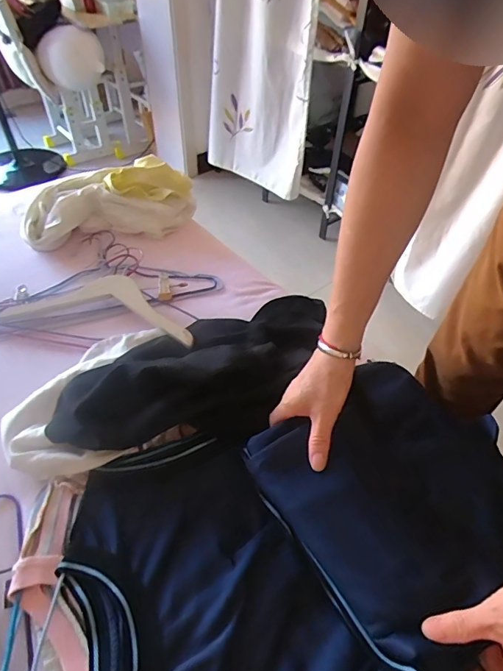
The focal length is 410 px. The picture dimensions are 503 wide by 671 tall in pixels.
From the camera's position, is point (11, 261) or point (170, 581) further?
point (11, 261)

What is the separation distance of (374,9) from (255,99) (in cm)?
53.5

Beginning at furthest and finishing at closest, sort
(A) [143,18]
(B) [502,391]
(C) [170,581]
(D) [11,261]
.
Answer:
1. (A) [143,18]
2. (D) [11,261]
3. (B) [502,391]
4. (C) [170,581]

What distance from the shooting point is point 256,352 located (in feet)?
1.68

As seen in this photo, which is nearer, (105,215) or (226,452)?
(226,452)

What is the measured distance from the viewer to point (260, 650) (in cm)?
37.0

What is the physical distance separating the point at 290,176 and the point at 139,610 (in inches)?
56.21

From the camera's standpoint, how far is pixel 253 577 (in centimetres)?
41.1

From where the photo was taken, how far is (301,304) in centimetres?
68.4

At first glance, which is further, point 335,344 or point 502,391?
point 502,391

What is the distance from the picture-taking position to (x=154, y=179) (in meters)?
0.82

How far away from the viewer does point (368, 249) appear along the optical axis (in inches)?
15.12

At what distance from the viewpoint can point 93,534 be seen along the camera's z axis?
1.394ft

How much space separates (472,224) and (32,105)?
245.8 centimetres

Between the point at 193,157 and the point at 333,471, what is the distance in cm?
196.2

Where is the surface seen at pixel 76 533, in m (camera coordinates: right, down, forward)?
(-0.178, 0.202, 0.423)

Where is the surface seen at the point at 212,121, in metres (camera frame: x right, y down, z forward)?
(-0.152, -0.851, 1.641)

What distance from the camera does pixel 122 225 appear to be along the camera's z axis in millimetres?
816

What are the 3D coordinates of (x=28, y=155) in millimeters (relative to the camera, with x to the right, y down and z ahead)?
(-1036, -836, 1938)

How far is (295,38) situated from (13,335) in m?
1.26

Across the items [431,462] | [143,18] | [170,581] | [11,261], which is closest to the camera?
[170,581]

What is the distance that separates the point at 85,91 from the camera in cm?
182.9

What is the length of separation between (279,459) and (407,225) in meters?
0.26
